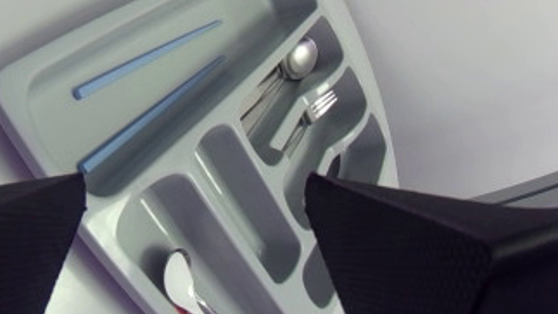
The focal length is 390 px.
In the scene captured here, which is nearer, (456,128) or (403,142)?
(456,128)

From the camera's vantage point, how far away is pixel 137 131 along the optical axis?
9.46 inches

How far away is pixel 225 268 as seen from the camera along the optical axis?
0.260 m

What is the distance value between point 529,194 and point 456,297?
65.2 cm

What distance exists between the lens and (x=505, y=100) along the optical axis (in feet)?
2.376

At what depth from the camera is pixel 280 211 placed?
0.943 feet

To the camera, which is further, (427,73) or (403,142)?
(403,142)

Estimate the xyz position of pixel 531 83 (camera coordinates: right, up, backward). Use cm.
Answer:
(52.8, 11.7, -68.1)

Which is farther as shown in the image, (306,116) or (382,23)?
(382,23)

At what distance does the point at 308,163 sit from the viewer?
1.327 ft

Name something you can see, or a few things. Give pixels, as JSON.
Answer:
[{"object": "fork", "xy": [322, 109]}]

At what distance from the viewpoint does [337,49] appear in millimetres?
439

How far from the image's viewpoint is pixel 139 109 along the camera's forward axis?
0.820ft

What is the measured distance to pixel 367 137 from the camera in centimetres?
49.2

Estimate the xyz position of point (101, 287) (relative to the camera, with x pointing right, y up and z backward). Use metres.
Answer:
(-0.097, -0.079, -0.202)

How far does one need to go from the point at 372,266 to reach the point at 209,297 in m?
0.211

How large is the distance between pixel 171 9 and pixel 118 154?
135mm

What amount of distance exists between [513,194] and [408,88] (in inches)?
12.53
